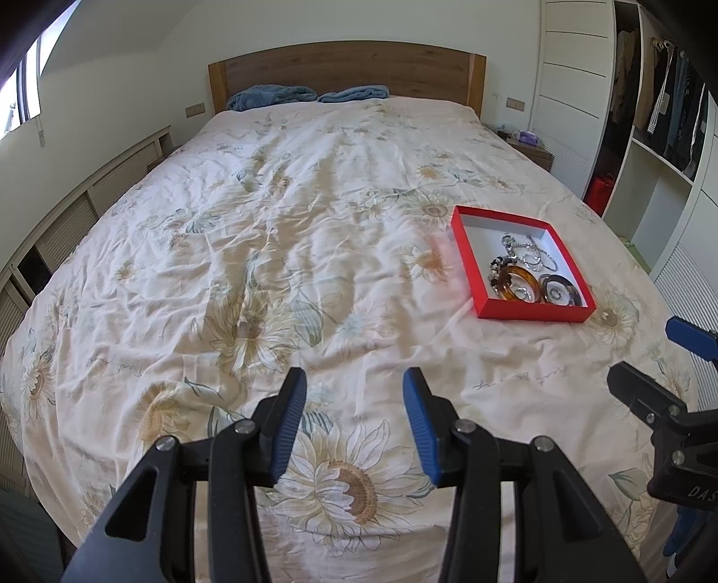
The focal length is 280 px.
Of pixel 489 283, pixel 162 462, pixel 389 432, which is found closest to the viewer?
pixel 162 462

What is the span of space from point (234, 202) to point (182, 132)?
1840 mm

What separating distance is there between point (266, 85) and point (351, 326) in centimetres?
167.4

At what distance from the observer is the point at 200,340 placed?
0.276 meters

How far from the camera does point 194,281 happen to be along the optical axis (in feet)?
1.152

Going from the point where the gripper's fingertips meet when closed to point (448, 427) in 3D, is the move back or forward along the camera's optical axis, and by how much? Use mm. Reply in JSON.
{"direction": "back", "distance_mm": 54}

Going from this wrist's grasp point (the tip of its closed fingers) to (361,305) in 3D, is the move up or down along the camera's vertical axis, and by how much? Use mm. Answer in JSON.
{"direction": "up", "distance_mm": 31}

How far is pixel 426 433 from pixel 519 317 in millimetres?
301

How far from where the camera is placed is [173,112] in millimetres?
1371

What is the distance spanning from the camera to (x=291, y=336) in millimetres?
309

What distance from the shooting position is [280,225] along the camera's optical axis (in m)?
0.435

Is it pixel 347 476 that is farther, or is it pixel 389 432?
pixel 389 432

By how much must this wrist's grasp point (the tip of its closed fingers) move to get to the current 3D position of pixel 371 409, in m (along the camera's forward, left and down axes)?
(0.107, -0.015, 0.062)

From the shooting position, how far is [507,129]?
157.8cm

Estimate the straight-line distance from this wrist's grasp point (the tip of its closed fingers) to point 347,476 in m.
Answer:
0.124

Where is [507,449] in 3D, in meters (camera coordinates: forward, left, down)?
(0.065, -0.046, 0.044)

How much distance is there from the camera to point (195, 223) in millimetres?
452

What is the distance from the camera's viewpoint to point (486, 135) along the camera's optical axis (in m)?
1.036

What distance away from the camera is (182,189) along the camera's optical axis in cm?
64.1

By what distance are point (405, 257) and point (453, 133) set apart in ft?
3.086

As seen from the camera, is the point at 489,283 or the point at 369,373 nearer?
the point at 369,373

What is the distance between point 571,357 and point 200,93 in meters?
2.336

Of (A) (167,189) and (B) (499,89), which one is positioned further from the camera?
(B) (499,89)

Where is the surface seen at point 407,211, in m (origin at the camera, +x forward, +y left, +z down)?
(0.466, -0.093, -0.162)

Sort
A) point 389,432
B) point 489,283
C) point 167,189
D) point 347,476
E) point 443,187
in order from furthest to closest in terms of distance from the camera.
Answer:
point 167,189 → point 443,187 → point 489,283 → point 389,432 → point 347,476

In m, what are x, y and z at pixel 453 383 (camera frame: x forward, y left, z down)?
(0.268, -0.102, 0.085)

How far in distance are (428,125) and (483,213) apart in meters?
0.919
